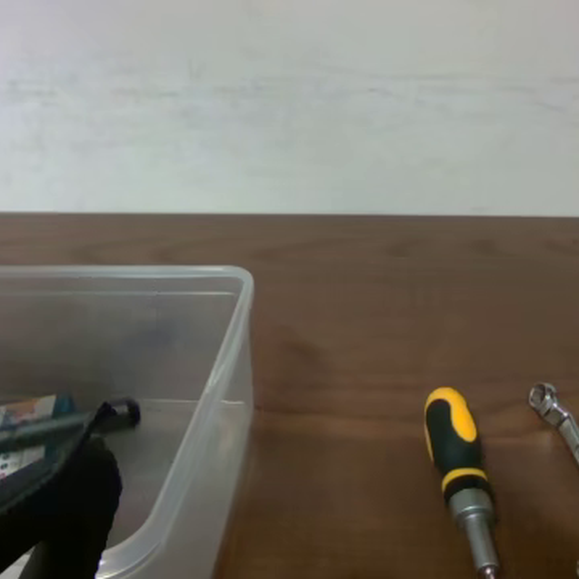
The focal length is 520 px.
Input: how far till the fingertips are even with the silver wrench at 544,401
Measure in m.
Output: ~0.206 m
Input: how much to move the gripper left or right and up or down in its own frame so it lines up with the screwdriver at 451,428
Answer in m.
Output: right: 0.048 m and down: 0.120 m
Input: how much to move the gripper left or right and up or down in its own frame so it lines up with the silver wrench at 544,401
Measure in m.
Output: right: 0.117 m and down: 0.137 m
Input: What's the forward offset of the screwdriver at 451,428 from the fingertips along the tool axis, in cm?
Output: ~15.9 cm
